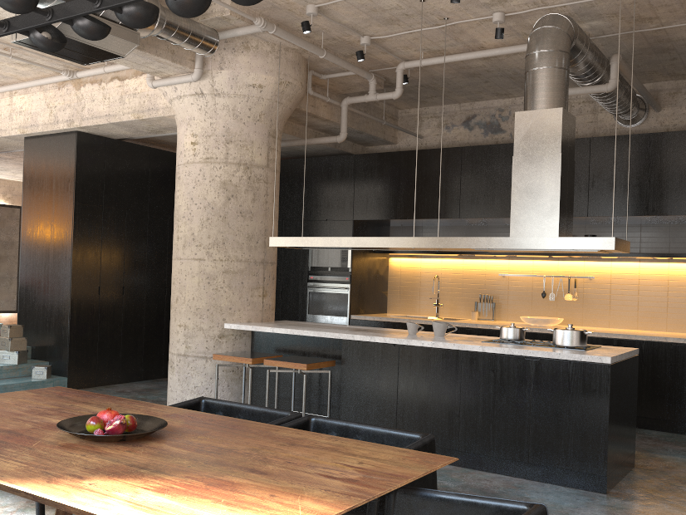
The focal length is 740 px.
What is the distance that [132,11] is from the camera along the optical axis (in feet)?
10.2

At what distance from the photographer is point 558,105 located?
5798 millimetres

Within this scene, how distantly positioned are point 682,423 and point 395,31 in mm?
4762

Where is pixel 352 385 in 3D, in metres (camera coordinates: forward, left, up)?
(6.21, -0.08, -1.08)

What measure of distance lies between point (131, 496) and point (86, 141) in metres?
7.16

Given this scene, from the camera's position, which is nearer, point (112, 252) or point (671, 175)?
point (671, 175)

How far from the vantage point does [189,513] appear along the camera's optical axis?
202 cm

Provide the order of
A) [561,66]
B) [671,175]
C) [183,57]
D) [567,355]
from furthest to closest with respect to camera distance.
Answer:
[671,175], [183,57], [561,66], [567,355]

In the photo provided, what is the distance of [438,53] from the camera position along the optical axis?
25.5 ft

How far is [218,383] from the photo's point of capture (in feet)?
23.3

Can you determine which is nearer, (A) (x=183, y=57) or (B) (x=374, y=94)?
(A) (x=183, y=57)

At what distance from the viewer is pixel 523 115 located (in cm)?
585

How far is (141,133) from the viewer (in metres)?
8.51

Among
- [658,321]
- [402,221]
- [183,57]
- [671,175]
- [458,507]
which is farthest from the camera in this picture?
[402,221]

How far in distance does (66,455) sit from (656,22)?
6.25 meters

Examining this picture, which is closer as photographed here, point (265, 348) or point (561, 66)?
point (561, 66)

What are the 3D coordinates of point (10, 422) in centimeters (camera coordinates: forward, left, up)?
(308, 142, -71)

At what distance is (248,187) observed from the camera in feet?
23.7

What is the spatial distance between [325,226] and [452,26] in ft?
11.5

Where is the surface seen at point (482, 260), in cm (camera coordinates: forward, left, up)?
(963, -180, -4)

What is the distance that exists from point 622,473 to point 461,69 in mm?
4683

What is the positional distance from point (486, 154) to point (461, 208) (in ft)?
2.22

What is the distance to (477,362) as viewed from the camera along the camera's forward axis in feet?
18.5
